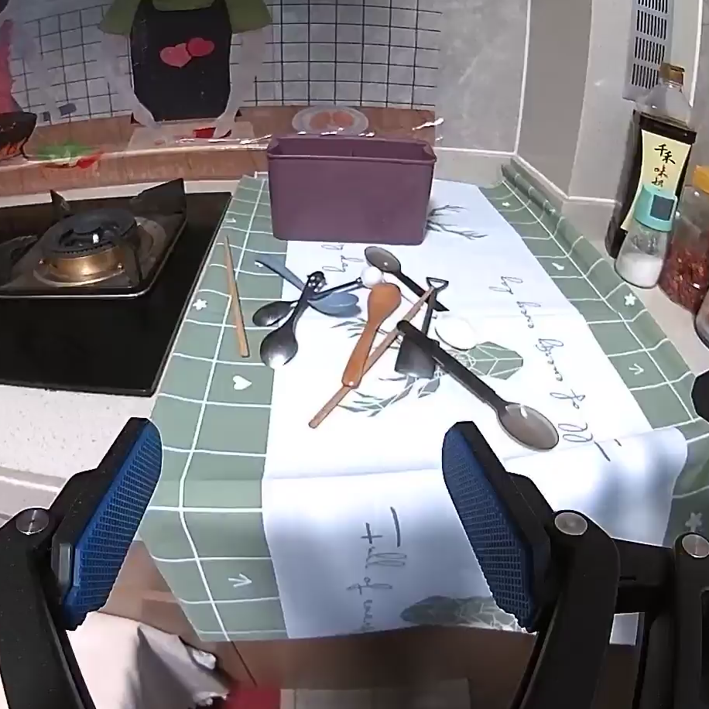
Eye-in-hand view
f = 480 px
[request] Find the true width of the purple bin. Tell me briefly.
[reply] The physical width of the purple bin comes out to 18.1 centimeters.
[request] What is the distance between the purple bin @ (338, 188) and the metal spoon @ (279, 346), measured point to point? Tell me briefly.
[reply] The estimated distance from the metal spoon @ (279, 346) to the purple bin @ (338, 188) is 21.5 centimeters.
